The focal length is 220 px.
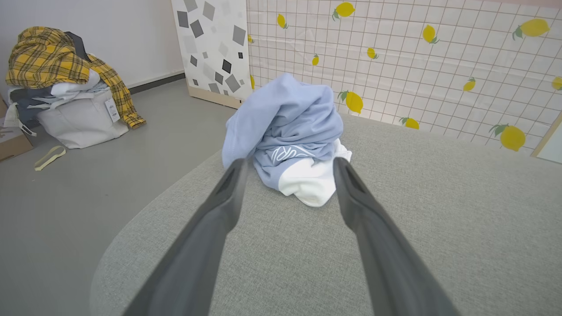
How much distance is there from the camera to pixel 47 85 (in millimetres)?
762

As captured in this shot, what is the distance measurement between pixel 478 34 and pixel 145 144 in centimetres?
141.5

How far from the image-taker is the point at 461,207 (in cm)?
26.5

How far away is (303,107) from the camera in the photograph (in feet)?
0.88

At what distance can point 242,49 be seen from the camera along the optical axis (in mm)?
1090

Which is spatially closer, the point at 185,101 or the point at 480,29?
the point at 480,29

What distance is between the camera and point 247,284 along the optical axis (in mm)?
206

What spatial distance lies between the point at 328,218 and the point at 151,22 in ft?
6.13

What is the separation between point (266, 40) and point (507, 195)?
1.02 m

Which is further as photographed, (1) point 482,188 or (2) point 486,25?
(2) point 486,25

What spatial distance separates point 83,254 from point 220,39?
1.08 meters

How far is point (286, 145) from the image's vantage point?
29.7cm

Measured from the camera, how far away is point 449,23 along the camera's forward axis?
26.38 inches

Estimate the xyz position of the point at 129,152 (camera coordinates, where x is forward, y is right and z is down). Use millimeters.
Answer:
(1012, -722, -28)

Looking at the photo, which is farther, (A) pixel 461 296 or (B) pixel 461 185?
(B) pixel 461 185

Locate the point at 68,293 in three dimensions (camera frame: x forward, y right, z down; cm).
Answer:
(53.3, -55.1, 35.4)

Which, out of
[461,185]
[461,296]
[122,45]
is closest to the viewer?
[461,296]

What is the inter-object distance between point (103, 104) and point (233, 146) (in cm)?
102.9

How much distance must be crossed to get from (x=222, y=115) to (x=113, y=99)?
542 millimetres

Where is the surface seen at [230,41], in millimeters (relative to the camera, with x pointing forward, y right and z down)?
(1096, -263, -611)

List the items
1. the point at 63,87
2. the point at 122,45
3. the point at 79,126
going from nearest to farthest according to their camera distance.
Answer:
the point at 63,87
the point at 79,126
the point at 122,45

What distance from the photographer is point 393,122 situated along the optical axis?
92.6cm

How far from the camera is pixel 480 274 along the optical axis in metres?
0.20
